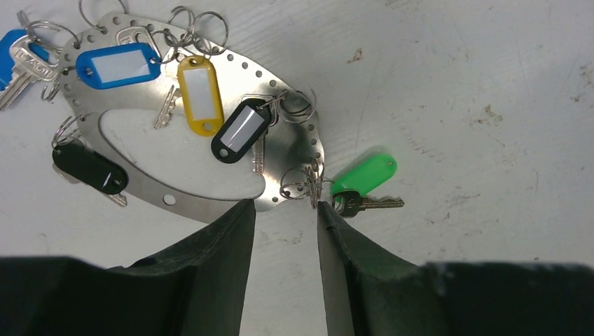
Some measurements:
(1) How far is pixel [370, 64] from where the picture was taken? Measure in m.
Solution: ~0.185m
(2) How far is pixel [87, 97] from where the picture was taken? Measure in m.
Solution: ~0.189m
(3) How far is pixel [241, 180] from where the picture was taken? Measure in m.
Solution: ~0.211m
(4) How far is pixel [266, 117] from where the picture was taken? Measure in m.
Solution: ~0.190m
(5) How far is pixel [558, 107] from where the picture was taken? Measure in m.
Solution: ~0.194m
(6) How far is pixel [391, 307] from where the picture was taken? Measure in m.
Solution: ~0.043m
